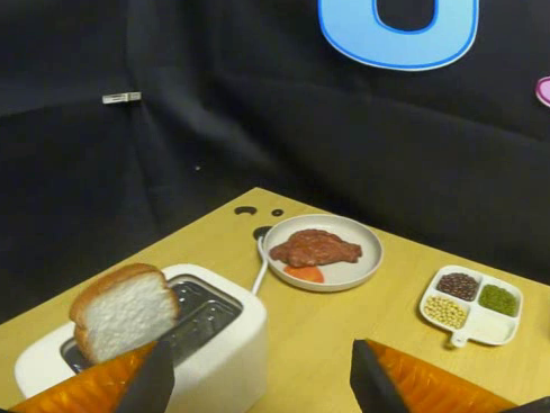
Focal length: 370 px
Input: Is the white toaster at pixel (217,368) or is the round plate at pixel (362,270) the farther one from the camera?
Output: the round plate
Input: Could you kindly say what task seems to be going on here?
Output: The robot seems to be handling a slice of bread at a toaster, either putting it in or taking it out.
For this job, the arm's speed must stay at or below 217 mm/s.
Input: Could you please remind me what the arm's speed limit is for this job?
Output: 217 mm/s
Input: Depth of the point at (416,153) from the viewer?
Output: 64 centimetres
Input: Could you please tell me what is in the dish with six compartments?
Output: The dish actually has four compartments, three holding what look like dark, green and yellowish beans and one that looks empty.
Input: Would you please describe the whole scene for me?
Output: A light wooden table stands in front of a black cloth backdrop, with orange-padded gripper fingers at the bottom of the view. On the table are a white toaster with a slice of bread, a round plate holding what looks like a piece of cooked meat, and a small divided dish of beans. Part of a blue shape is visible at the top.
